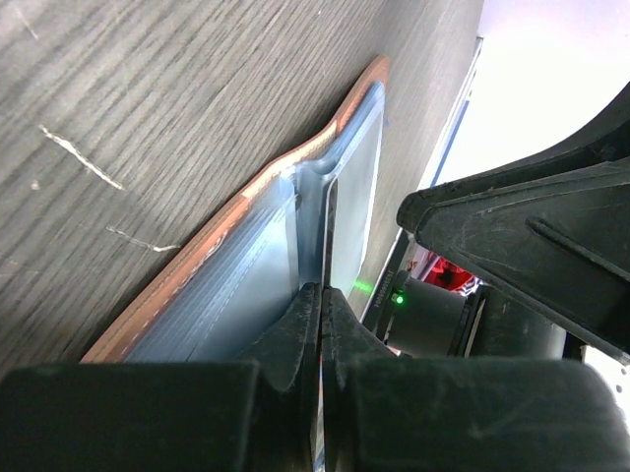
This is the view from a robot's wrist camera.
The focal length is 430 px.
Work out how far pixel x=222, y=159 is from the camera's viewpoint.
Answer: 3.6 in
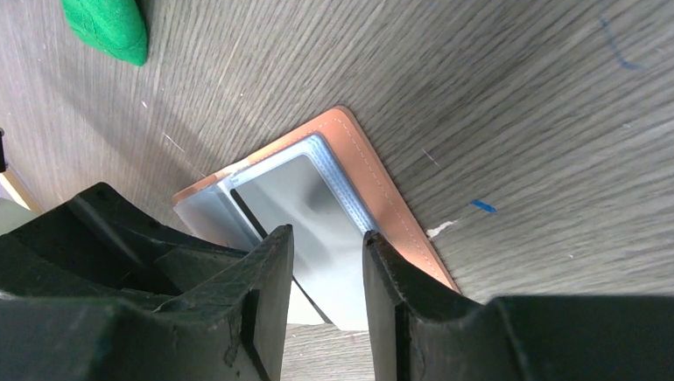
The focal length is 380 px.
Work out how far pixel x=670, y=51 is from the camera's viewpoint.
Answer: 3.0 in
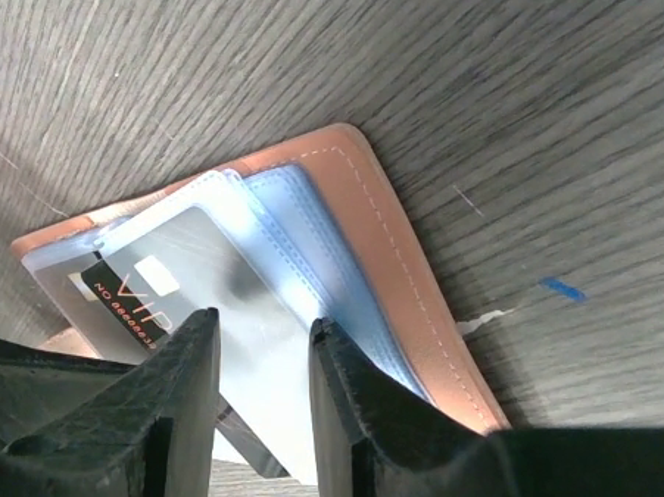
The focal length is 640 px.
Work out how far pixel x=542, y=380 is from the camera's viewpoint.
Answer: 5.3 in
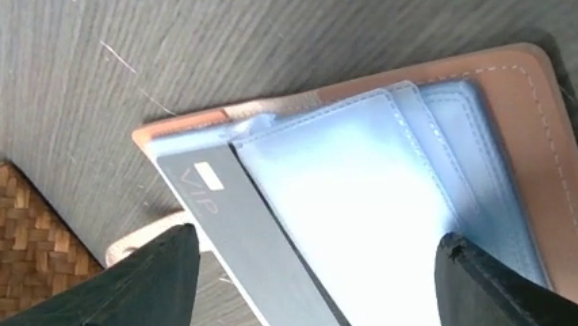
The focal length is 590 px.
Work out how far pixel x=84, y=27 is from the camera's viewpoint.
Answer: 8.2 in
